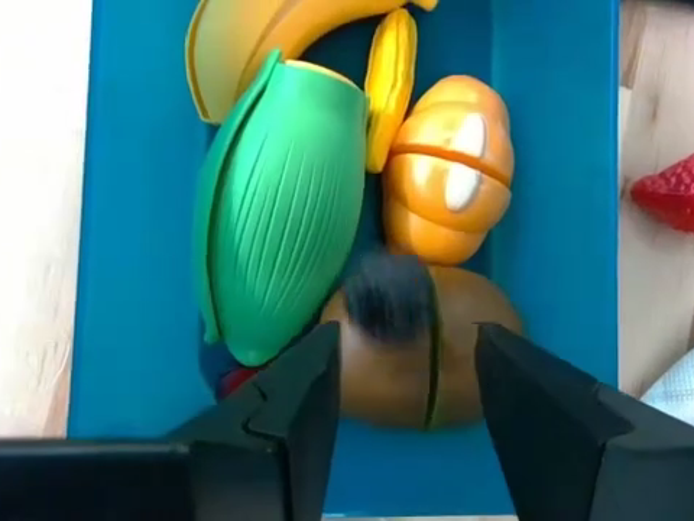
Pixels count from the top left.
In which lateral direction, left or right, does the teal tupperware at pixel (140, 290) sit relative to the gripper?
Left!
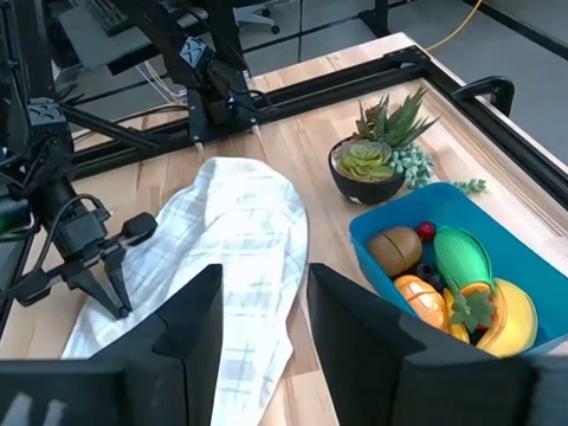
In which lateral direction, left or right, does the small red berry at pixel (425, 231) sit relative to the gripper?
Right!
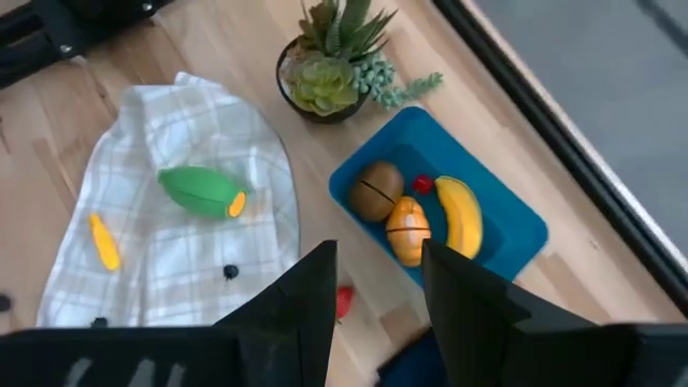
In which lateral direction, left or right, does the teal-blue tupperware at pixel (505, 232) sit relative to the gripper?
Right!
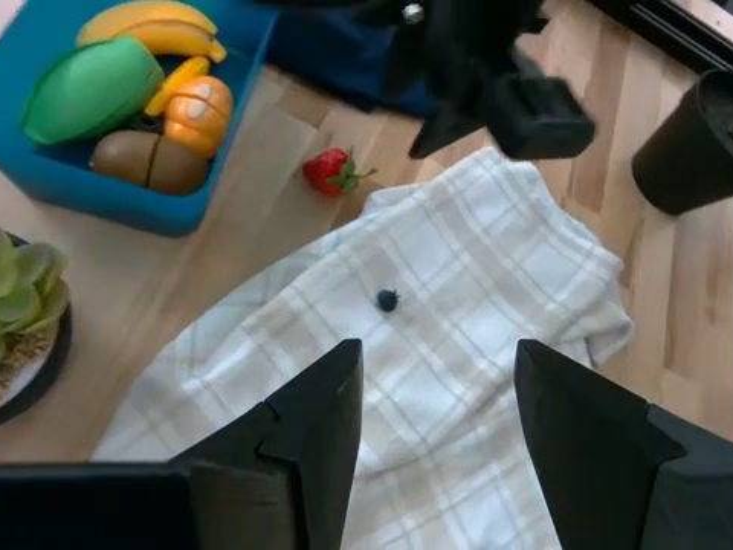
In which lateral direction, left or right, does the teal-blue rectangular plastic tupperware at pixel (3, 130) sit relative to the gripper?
Left!
